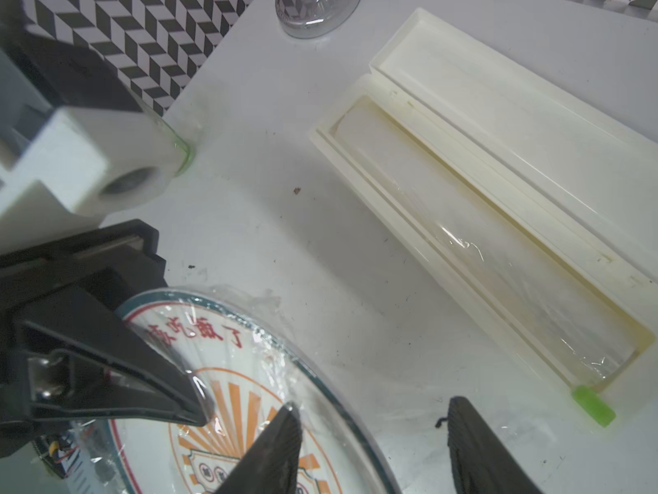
Query: Which one's nearer, point (215, 248) or point (27, 335)? Return JSON.
Result: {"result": "point (27, 335)"}
Query: How far into the scene is point (363, 318), counting from the camera, in meters? No need to be exact. Return JSON.
Result: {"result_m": 0.30}
Query: Let me know the depth of point (242, 423). Report lengths in meters. No need to be exact. Return JSON.
Result: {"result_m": 0.12}
Query: Which one is farther, camera-wise: point (428, 154) or point (62, 111)? Return JSON.
Result: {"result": "point (428, 154)"}
Query: What's the distance to point (175, 405) from the camera position, in meters? No need to be exact. Return JSON.
Result: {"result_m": 0.13}
Query: Estimate the distance that separates point (363, 318) and point (428, 154). Report lengths in meters. No need to be exact. Return JSON.
Result: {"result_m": 0.20}
